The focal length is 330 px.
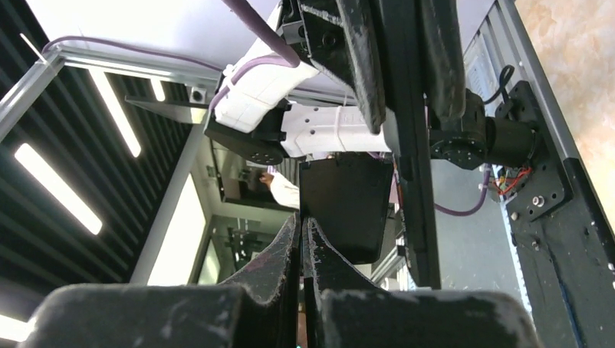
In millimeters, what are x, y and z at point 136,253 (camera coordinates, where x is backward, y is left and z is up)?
(-3639, 1872, -871)

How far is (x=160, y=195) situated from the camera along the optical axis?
393.5cm

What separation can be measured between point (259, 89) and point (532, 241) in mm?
373

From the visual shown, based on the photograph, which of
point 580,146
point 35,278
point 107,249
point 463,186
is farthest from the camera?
point 107,249

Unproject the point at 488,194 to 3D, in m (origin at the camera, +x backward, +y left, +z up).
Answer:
(-0.519, -0.286, -0.032)

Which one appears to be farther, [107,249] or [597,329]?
[107,249]

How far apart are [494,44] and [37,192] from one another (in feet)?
9.276

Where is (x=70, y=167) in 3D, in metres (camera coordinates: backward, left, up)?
(-2.542, 1.815, 0.050)

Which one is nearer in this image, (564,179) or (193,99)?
(564,179)

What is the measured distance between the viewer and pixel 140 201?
11.667ft

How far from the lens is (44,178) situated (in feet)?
7.587

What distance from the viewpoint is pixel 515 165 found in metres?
0.428

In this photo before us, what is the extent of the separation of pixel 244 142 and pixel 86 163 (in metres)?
2.842

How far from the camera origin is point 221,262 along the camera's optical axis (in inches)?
159.04

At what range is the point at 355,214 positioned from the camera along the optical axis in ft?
0.494

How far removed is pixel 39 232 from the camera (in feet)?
7.827

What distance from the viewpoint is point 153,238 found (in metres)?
3.649

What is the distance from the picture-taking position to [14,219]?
2.183 meters

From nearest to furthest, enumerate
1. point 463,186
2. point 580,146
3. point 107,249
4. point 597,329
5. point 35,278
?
point 597,329 → point 580,146 → point 463,186 → point 35,278 → point 107,249

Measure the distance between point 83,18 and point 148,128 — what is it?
2.997 m

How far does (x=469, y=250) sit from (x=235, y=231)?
3747 millimetres

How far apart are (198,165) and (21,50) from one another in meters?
2.191
